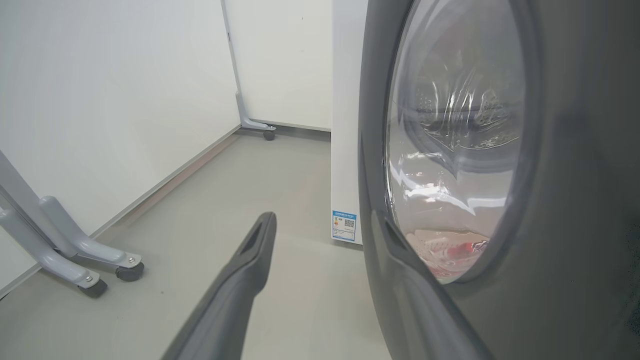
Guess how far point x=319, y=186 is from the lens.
85.0 centimetres
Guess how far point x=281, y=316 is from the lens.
51.5 centimetres
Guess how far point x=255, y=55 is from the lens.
95.0 centimetres
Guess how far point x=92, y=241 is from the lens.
56.3 centimetres
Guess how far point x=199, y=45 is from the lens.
81.0 centimetres
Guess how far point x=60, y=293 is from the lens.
50.4 centimetres
